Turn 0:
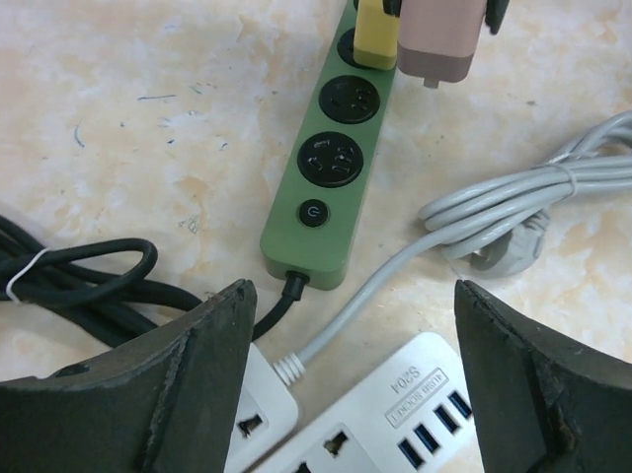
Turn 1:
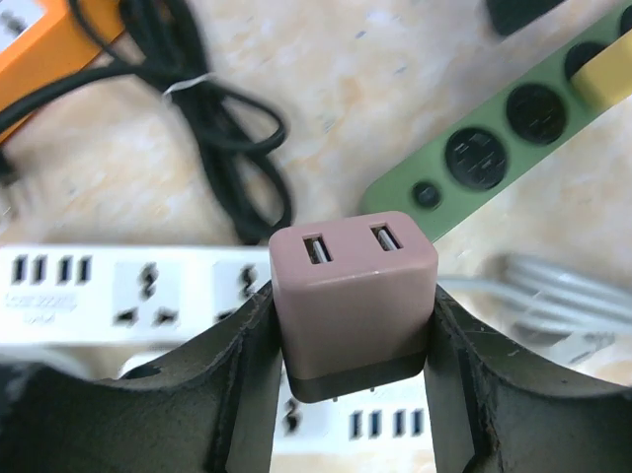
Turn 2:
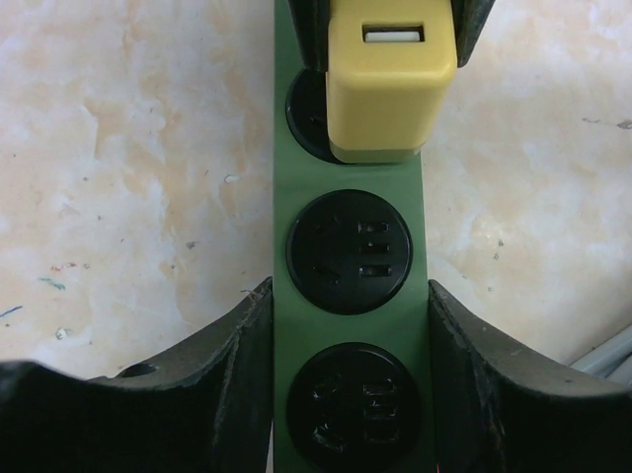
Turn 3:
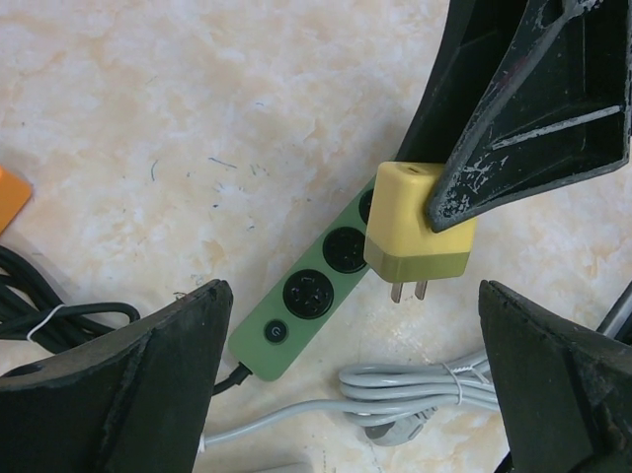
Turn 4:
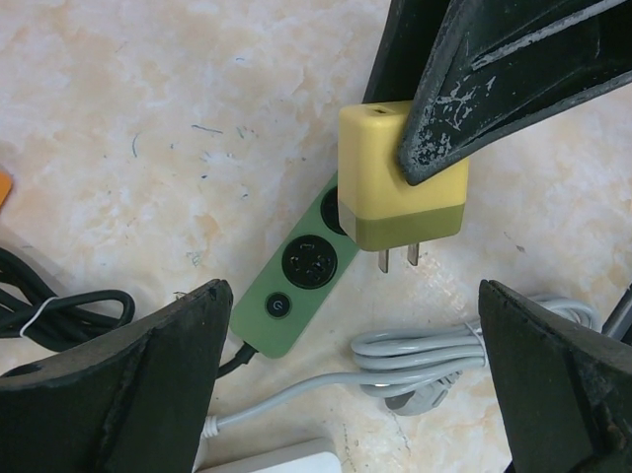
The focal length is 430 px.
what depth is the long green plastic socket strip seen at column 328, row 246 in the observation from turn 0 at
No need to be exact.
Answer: 220 mm
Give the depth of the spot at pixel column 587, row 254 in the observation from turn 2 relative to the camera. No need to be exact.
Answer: 154 mm
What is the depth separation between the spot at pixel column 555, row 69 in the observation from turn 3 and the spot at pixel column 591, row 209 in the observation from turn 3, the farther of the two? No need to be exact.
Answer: 247 mm
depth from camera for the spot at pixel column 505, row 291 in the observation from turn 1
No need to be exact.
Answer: 219 mm
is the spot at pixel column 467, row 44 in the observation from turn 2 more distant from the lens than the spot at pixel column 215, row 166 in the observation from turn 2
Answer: no
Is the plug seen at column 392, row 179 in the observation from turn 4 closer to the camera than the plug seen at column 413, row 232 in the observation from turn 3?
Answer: yes
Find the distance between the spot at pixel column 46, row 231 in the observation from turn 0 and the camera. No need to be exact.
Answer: 259 mm
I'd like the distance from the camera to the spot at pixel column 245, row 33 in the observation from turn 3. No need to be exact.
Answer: 408 mm
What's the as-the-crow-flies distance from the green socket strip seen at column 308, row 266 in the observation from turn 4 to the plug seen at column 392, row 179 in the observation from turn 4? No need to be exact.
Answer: 161 mm
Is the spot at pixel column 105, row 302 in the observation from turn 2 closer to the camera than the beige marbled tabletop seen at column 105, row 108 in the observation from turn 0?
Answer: yes
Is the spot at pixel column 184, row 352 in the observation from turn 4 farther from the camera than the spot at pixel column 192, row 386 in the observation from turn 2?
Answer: yes
